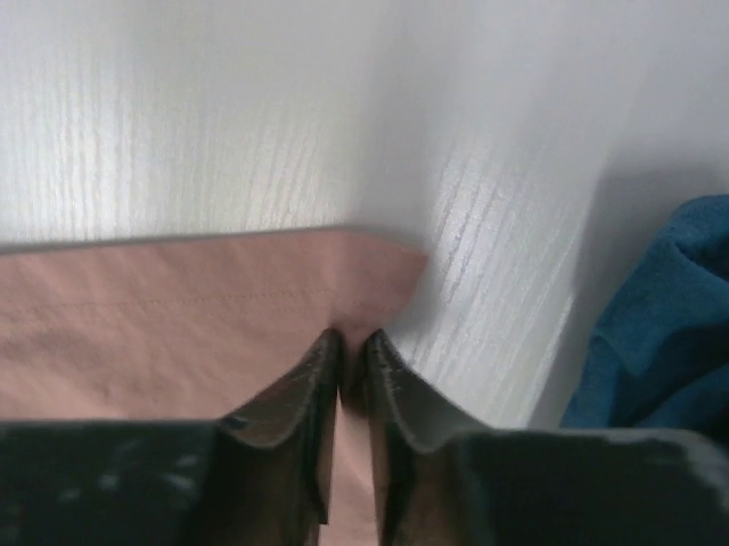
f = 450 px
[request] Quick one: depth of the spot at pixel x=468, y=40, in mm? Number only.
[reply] 111
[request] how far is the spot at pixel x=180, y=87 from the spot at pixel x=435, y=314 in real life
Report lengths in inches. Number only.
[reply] 3.9
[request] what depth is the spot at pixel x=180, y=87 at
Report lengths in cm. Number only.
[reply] 11.8
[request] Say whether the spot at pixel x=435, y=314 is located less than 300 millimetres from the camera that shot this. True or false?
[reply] true
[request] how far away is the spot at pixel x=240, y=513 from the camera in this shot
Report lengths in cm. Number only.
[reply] 4.1
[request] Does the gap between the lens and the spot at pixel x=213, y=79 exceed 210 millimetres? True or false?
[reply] false
